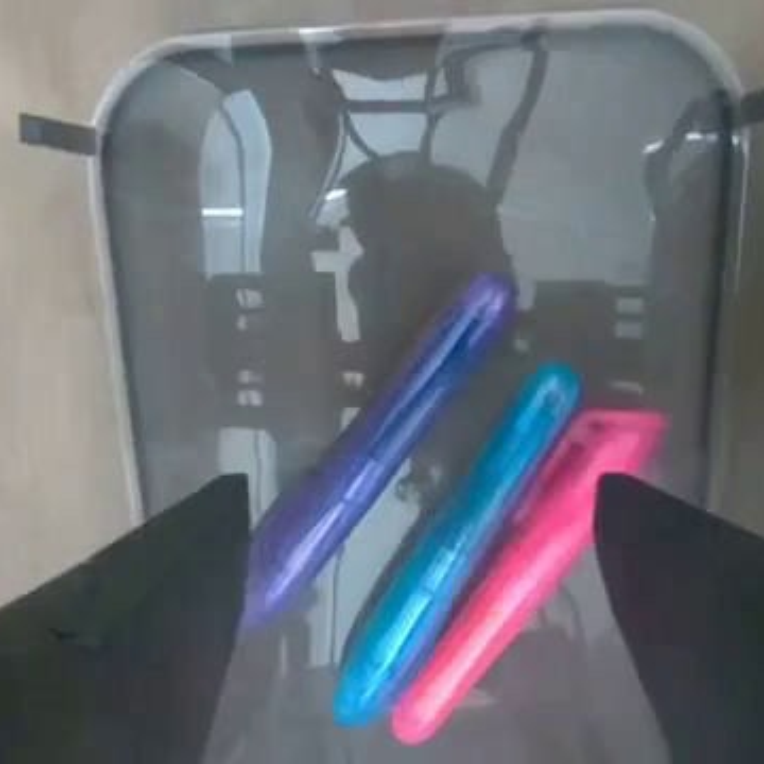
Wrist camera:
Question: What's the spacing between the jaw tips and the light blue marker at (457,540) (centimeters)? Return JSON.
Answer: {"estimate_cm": 2.7}

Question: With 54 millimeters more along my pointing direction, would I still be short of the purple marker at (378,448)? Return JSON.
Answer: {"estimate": false}

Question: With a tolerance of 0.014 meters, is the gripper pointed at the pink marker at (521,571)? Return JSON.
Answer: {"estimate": false}

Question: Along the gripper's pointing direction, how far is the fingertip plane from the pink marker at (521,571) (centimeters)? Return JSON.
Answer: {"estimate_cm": 1.6}

